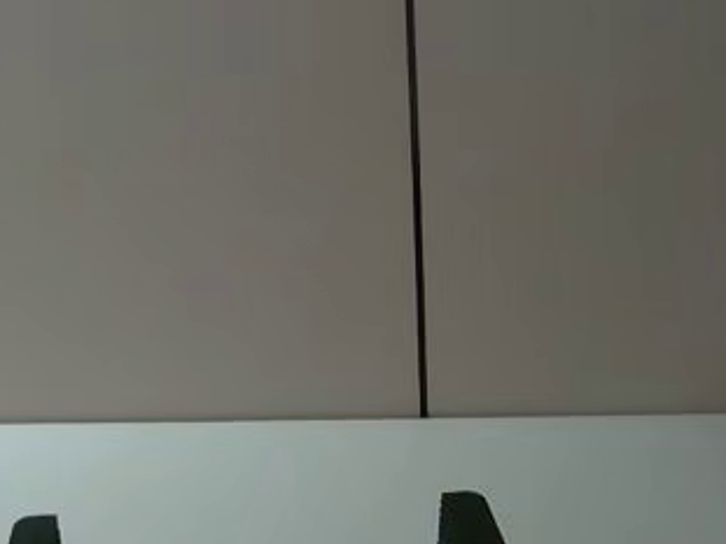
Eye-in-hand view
(1) What depth would a depth sensor at the camera report for the spot at pixel (568, 458)? I need it in m. Tell me briefly.
Solution: Looks like 0.523 m.
(2) Quick sanity check: the spot at pixel (8, 435) more than 0.24 m out from the camera?
Solution: yep
(3) How far is the spot at pixel (360, 367) from where the picture was taken? I need it in m. Answer in a sentence.
Solution: Its depth is about 0.548 m.
